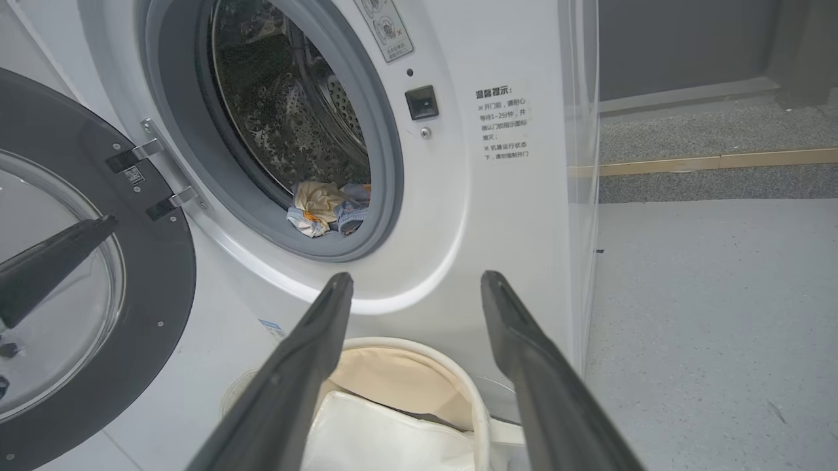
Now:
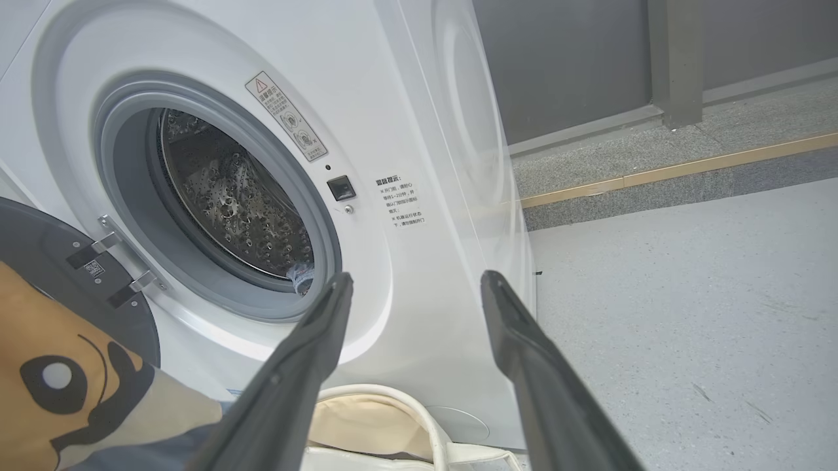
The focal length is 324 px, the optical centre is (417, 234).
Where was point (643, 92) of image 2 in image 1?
[757, 61]
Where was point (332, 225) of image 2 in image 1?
[399, 152]
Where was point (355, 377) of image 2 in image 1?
[394, 331]
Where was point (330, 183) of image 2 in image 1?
[408, 95]
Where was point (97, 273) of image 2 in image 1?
[136, 181]
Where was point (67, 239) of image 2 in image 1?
[107, 140]
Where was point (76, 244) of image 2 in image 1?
[116, 147]
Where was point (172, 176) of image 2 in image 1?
[220, 84]
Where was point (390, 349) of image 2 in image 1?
[440, 308]
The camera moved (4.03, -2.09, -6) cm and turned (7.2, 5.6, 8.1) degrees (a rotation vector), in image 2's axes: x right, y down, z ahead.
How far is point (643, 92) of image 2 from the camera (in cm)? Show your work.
In image 1: (757, 61)
Lens distortion: too large to triangulate
Depth ≈ 99.9 cm
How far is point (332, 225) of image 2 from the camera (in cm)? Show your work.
In image 1: (399, 152)
Lens distortion: small
With the camera's turn undone = (399, 152) rotated by (-7.2, -5.6, -8.1) degrees = (359, 199)
Parallax in x = 359 - 332 = 27 px
Pixels from centre = 359 - 417 = -58 px
Depth = (focal length × move right - pixels from centre × move ahead) / parallax = (324 × 4.03 - (-58) × (-6)) / 27 = (1305.72 - 348) / 27 = 957.72 / 27 = 35.5 cm
